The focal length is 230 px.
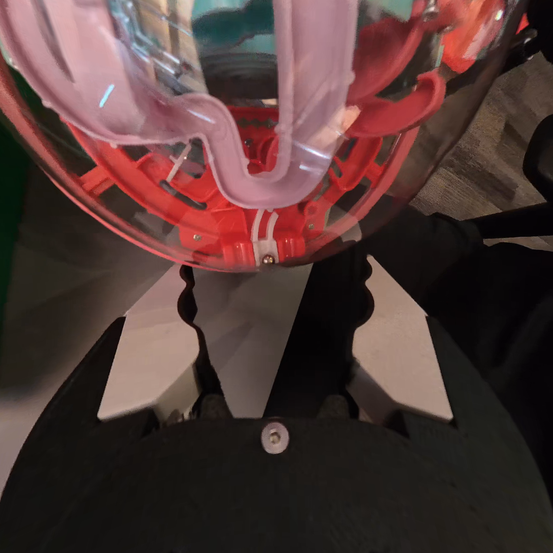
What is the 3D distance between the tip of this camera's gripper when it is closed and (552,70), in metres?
2.416

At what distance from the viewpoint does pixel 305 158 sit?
5.6 cm

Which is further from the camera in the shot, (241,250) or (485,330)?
(485,330)

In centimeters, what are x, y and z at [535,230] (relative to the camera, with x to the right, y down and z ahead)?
(37.3, -6.7, 33.4)

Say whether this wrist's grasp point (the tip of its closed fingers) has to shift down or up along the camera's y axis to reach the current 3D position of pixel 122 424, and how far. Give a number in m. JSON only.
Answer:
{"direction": "down", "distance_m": 0.051}

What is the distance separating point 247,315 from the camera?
19.9 cm

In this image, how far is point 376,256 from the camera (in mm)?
291

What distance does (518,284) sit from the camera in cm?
22.8

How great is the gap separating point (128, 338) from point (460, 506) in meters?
0.091

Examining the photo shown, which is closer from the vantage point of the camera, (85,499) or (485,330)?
(85,499)

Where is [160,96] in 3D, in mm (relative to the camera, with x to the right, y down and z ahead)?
(-23, -35, 45)

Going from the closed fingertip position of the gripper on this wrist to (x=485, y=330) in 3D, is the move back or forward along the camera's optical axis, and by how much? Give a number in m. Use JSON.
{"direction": "forward", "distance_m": 0.070}

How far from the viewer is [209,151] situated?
6.5cm

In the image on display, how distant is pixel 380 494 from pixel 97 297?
7.35 inches

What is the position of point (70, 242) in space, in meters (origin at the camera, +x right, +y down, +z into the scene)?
(-0.134, -0.022, 0.151)

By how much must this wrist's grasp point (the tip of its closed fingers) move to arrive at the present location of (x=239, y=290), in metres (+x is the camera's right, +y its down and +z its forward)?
(-0.031, 0.027, 0.042)

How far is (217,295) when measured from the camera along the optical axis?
0.188m

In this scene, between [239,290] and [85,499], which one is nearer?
[85,499]

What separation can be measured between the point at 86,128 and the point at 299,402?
0.829 feet

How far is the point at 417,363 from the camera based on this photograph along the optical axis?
68mm

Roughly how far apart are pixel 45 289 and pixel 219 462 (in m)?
0.175

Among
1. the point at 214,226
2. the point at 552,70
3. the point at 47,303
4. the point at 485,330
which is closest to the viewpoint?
the point at 214,226

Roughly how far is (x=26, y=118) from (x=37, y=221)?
0.112 meters

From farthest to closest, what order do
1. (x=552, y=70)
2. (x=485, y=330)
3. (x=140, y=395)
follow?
(x=552, y=70) > (x=485, y=330) > (x=140, y=395)

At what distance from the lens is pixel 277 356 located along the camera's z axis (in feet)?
0.700

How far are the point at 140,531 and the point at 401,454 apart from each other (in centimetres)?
4.8

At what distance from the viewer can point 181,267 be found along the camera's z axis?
0.114m
